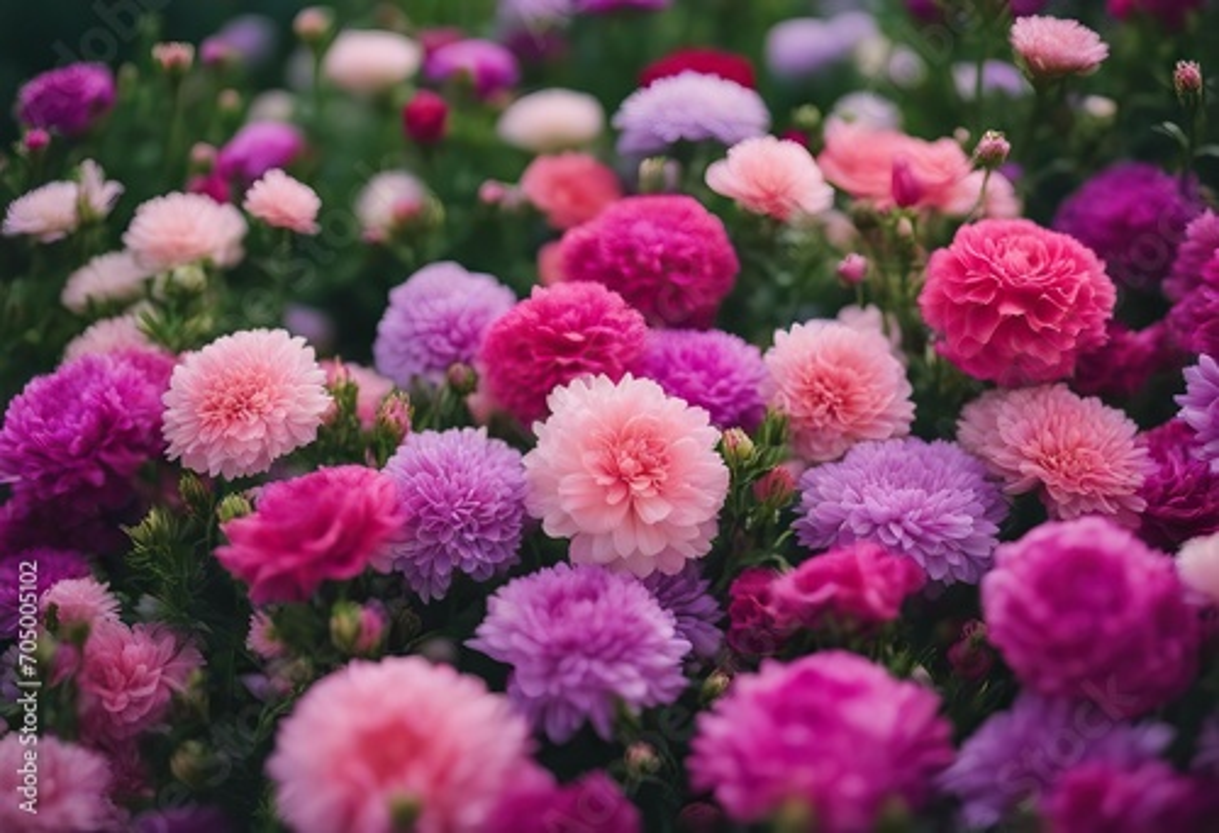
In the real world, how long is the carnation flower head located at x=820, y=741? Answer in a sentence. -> The span of the carnation flower head located at x=820, y=741 along its longest direction is 2.6 inches.
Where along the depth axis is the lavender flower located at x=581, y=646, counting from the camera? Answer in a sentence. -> Looking through the camera, the lavender flower located at x=581, y=646 is about 20.6 inches away.
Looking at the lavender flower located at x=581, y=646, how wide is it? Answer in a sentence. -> Width-wise, the lavender flower located at x=581, y=646 comes in at 2.4 inches.
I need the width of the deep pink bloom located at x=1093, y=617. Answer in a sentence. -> The real-world width of the deep pink bloom located at x=1093, y=617 is close to 2.4 inches.
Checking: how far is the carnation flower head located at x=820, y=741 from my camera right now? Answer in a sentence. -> The carnation flower head located at x=820, y=741 appears at a camera distance of 18.1 inches.
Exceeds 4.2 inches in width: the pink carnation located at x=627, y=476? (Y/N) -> N
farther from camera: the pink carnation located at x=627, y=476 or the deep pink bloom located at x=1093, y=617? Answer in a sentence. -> Of the pink carnation located at x=627, y=476 and the deep pink bloom located at x=1093, y=617, the one with the larger depth is the pink carnation.
